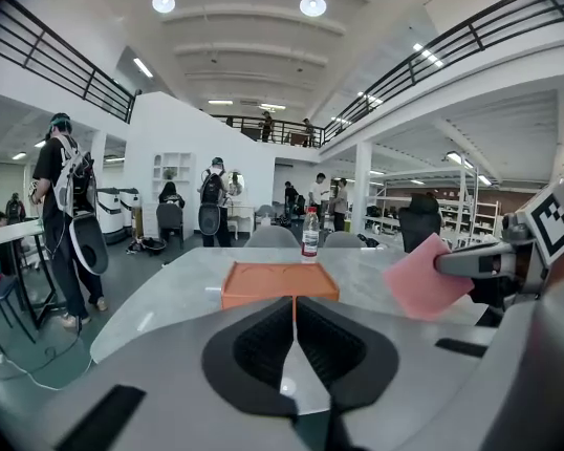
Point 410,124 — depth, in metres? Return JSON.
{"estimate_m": 1.83}

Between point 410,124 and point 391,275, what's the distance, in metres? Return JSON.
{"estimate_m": 3.02}

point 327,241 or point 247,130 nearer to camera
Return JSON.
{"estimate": "point 327,241"}

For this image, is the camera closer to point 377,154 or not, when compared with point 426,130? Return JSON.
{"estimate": false}

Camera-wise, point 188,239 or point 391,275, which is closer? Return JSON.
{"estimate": "point 391,275"}

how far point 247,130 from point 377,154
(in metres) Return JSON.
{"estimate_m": 4.10}

